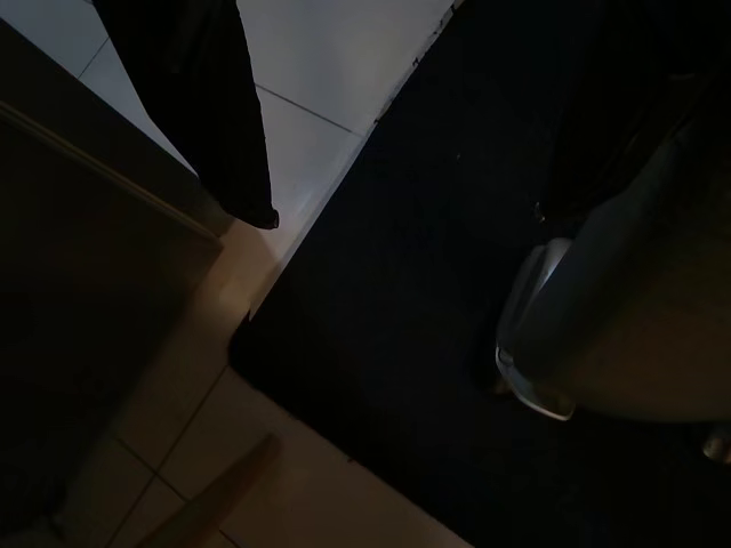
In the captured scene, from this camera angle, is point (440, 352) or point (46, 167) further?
point (440, 352)

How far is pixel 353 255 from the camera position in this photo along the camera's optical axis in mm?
623

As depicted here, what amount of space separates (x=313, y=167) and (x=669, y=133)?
62.8 cm

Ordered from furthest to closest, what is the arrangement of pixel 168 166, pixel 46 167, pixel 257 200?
pixel 168 166
pixel 46 167
pixel 257 200

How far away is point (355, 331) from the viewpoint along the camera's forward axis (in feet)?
1.954

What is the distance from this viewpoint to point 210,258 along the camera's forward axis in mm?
663

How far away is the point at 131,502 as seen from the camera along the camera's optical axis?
610 mm

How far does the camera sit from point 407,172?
0.656 metres

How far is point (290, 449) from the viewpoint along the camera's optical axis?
0.572 m

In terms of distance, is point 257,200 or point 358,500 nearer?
point 257,200

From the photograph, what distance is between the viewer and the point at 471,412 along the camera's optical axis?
53.8cm

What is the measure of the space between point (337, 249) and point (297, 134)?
199mm

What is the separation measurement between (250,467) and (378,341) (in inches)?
8.52

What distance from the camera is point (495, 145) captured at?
0.644 metres

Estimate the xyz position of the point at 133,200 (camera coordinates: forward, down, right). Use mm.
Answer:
(475, -84, -247)

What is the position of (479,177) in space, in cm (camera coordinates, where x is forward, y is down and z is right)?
(63.8, -14.5, 15.6)

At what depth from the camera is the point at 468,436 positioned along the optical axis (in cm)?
53.1

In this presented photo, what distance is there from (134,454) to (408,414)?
390 millimetres

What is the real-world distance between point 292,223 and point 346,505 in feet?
1.244

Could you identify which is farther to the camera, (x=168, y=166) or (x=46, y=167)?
(x=168, y=166)

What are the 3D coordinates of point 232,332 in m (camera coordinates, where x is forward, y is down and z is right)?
(0.639, 0.074, -0.191)

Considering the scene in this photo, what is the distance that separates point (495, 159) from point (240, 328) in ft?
1.406

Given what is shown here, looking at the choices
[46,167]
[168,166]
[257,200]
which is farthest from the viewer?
[168,166]
